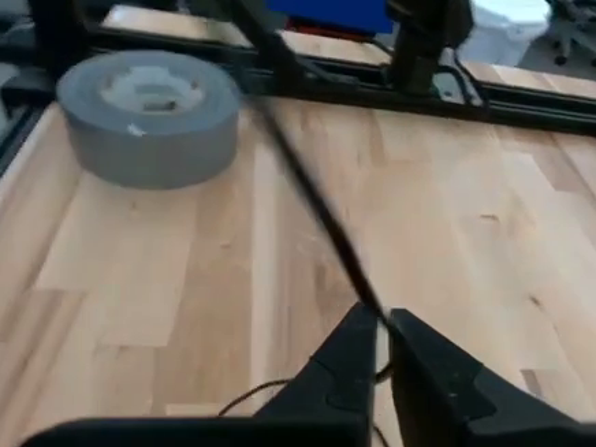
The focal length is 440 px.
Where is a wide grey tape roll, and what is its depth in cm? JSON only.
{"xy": [157, 120], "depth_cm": 32.3}
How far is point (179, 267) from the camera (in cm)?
29.7
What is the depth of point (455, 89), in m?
0.519
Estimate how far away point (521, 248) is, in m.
0.382
